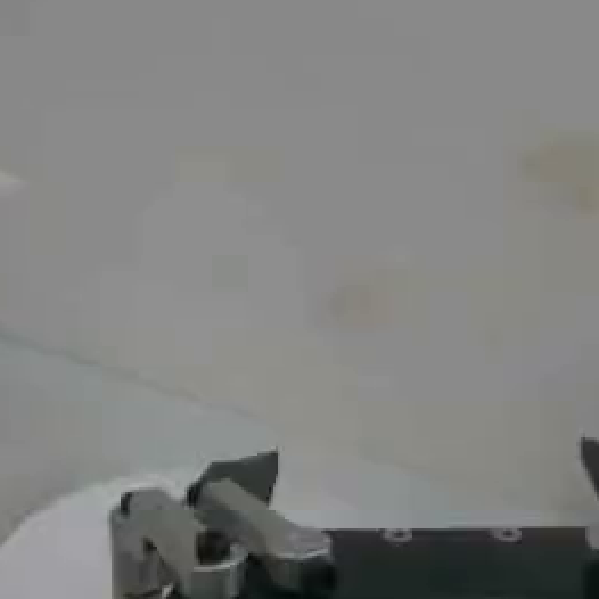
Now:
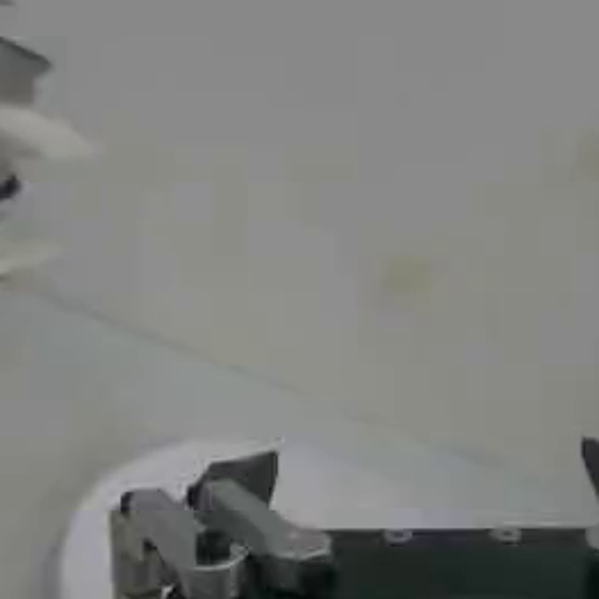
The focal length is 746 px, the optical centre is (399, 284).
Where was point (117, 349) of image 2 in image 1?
[62, 381]
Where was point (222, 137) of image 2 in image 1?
[162, 163]
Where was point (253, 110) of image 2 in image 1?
[193, 135]
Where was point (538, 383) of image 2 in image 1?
[492, 397]
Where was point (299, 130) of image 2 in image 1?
[240, 154]
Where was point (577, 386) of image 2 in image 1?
[531, 398]
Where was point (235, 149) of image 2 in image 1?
[177, 174]
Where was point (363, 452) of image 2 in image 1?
[314, 474]
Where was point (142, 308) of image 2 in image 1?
[88, 338]
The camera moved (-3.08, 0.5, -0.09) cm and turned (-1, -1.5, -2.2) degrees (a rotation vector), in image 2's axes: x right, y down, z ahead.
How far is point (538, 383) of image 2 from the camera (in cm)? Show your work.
In image 1: (492, 397)
Lens distortion: small
Corrected for the turn = (492, 397) rotated by (1, 1.5, 2.2) degrees = (507, 388)
Shift in x = 507 - 538 = -31 px
Pixels from centre = 507 - 399 = 108 px
Depth = (focal length × move right - pixels from centre × move ahead) / shift = (746 × (-3.08) - 108 × (-0.09)) / (-31) = (-2297.68 - (-9.72)) / (-31) = -2287.96 / (-31) = 73.8 cm
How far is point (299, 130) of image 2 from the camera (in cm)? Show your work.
In image 1: (240, 154)
Lens distortion: small
Corrected for the turn = (240, 154) rotated by (1, 1.5, 2.2) degrees = (265, 136)
Shift in x = 265 - 299 = -34 px
Pixels from centre = 265 - 399 = -134 px
Depth = (focal length × move right - pixels from centre × move ahead) / shift = (746 × (-3.08) - (-134) × (-0.09)) / (-34) = (-2297.68 - 12.06) / (-34) = -2309.74 / (-34) = 67.9 cm
